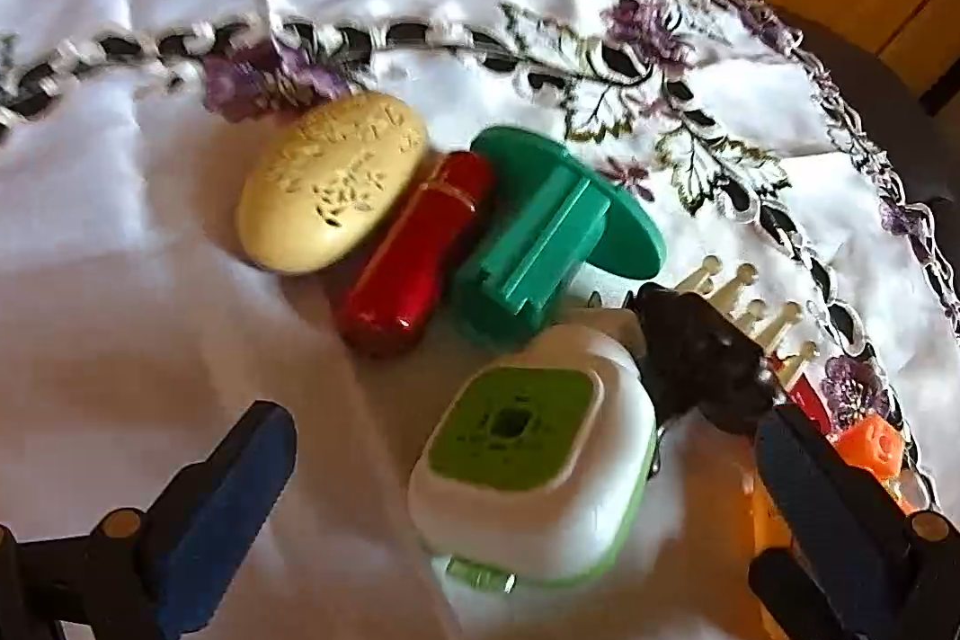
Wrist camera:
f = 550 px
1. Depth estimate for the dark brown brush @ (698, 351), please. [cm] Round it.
Roughly 14 centimetres.
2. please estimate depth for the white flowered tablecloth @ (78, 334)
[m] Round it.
Roughly 0.11 metres.
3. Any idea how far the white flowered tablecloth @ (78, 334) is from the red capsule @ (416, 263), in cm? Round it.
Roughly 10 centimetres.
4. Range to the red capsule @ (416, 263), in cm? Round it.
Roughly 15 centimetres.
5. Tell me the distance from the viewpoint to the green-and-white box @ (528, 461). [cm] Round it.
Roughly 11 centimetres.
